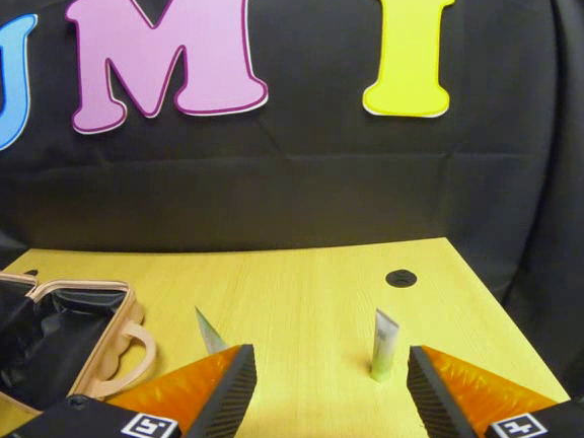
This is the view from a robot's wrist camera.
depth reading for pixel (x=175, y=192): 57.4 cm
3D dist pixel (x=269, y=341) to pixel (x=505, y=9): 78.3 cm
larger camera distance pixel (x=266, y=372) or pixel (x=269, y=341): pixel (x=269, y=341)
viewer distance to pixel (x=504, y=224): 62.4 cm
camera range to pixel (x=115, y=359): 37.0 cm
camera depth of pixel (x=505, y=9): 39.3 cm
